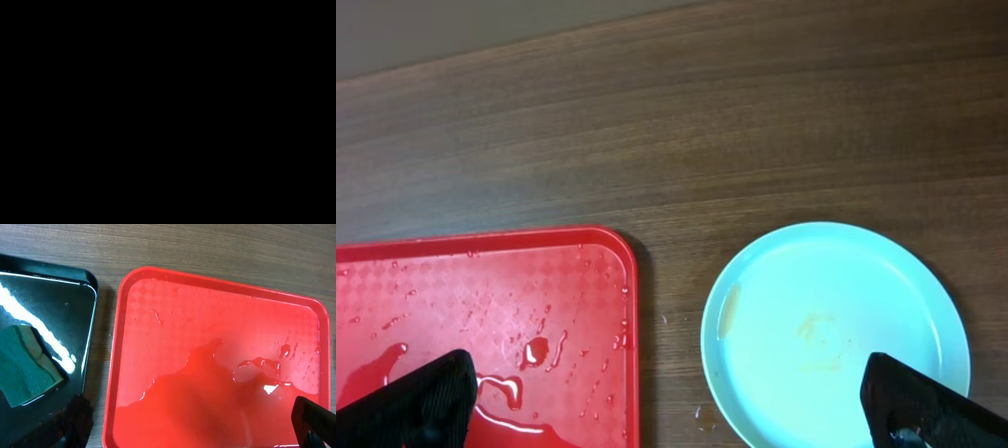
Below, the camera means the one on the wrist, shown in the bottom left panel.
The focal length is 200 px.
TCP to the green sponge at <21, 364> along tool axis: 5.3 in
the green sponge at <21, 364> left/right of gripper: left
